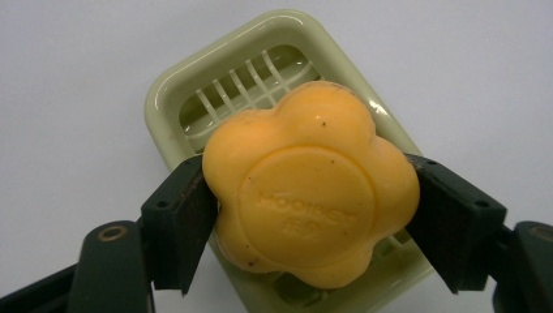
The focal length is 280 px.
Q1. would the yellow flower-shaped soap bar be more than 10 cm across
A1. no

